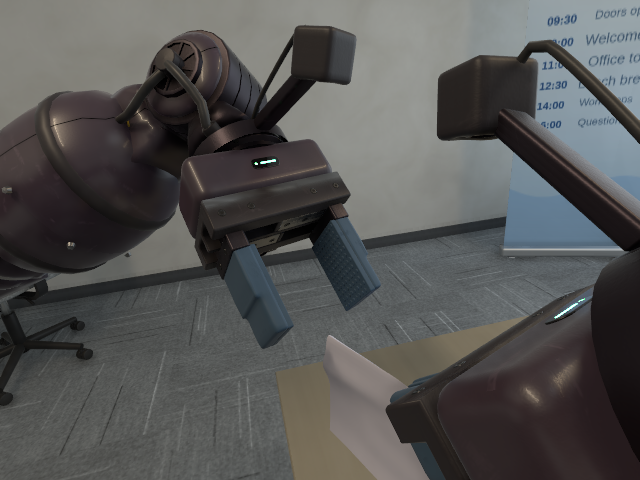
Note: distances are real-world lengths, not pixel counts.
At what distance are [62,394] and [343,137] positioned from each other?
6.477ft

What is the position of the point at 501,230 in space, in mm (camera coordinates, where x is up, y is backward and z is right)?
(73, -2825, 1387)

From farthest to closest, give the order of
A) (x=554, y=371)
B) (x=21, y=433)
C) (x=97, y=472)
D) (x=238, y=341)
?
(x=238, y=341)
(x=21, y=433)
(x=97, y=472)
(x=554, y=371)

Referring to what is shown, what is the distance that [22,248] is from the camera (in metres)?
0.266

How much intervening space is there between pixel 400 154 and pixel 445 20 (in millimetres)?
841

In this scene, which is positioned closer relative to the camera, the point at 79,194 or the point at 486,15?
the point at 79,194

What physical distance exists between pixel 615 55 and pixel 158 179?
251.9 centimetres

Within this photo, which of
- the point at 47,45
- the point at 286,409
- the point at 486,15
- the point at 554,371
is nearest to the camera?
the point at 554,371

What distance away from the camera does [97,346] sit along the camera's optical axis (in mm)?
1823

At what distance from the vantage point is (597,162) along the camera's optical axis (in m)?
2.128

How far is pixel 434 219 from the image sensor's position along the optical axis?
274.4cm

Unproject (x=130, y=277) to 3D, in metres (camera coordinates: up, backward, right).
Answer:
(-0.240, -2.369, -1.214)

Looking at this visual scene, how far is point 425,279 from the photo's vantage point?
86.41 inches

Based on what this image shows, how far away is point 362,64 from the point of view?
2263mm

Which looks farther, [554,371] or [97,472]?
[97,472]

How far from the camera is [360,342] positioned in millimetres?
1686

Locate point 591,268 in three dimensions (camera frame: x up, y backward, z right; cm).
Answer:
(-16.6, -215.8, 158.5)

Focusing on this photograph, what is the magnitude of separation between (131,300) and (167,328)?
0.485 meters

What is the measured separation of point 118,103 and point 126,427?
1.429 metres

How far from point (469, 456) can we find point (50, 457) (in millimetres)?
1642

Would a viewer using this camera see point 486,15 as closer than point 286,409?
No

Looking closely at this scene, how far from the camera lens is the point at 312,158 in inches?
9.73

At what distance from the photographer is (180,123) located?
0.812ft
